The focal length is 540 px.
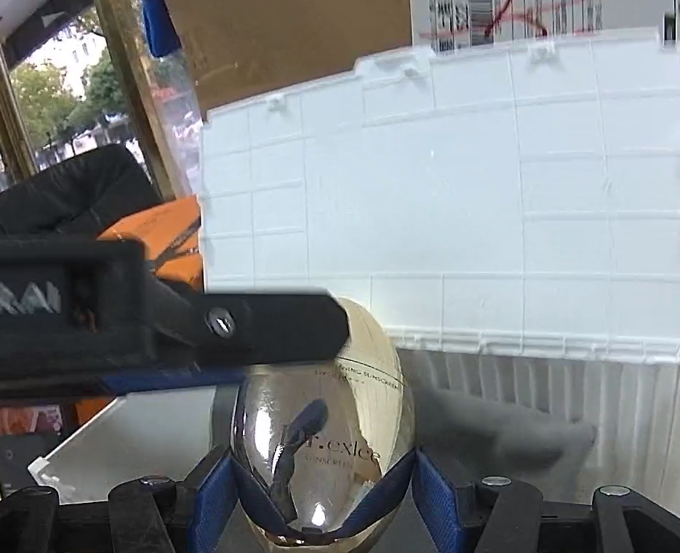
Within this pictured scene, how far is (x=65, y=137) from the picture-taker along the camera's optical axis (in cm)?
332.3

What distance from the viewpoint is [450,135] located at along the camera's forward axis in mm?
188

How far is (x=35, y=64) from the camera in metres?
3.390

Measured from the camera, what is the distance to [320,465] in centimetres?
11.5

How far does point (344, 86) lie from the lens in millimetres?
209

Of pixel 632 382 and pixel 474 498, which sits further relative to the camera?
pixel 632 382

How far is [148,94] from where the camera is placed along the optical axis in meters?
2.532

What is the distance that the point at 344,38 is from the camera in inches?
9.92

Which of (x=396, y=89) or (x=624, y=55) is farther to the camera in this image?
(x=396, y=89)

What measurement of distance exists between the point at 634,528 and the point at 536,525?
0.065ft

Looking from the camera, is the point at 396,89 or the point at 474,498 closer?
the point at 474,498

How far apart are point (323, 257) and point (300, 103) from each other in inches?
2.61

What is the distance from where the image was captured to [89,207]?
5.877ft

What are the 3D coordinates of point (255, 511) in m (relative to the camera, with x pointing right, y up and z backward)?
(-0.019, -0.053, -0.113)

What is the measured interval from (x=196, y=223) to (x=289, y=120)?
0.198m

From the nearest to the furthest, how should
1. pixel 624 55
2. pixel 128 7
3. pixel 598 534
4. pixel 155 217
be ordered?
pixel 598 534
pixel 624 55
pixel 155 217
pixel 128 7

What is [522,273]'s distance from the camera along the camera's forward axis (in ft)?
0.582

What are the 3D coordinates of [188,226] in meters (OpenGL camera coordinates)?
(-0.112, 0.038, -0.393)

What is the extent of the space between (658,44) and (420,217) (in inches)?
4.23

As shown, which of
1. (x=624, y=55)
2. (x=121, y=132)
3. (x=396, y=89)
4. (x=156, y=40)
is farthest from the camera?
(x=121, y=132)

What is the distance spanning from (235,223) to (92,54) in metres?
3.546

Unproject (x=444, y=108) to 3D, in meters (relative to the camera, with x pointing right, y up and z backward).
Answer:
(0.038, 0.061, -0.189)

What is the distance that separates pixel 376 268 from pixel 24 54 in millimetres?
4592
